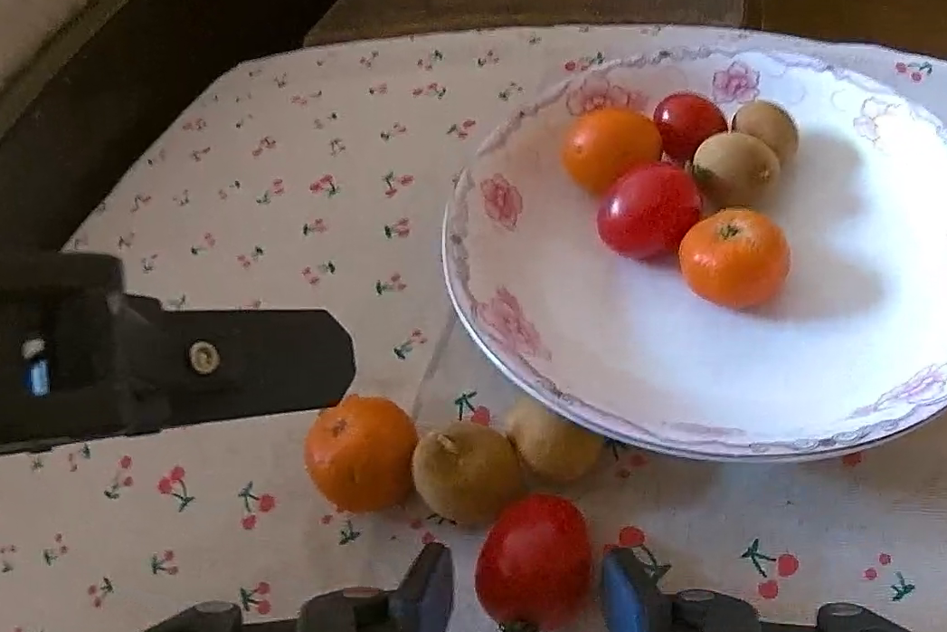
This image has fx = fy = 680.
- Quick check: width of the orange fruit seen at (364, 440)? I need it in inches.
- Approximately 1.2 in.
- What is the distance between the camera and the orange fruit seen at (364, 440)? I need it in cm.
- Approximately 18.4 cm.
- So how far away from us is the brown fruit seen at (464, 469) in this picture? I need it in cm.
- Approximately 17.9 cm.
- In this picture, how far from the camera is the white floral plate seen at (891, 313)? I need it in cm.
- Approximately 19.2 cm.
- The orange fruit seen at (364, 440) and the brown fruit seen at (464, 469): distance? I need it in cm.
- Approximately 3.0 cm.
